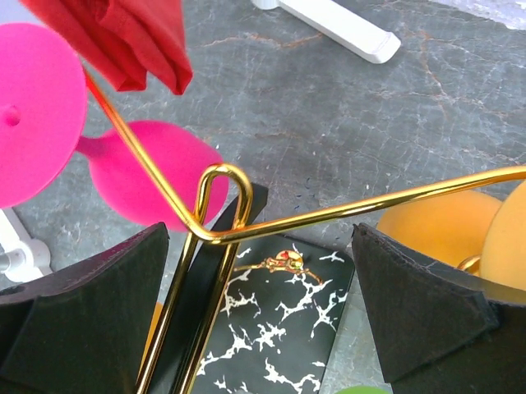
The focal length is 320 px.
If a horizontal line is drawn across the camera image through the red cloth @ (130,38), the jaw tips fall below it.
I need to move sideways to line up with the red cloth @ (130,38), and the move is 3 in left.
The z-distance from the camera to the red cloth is 7 in.
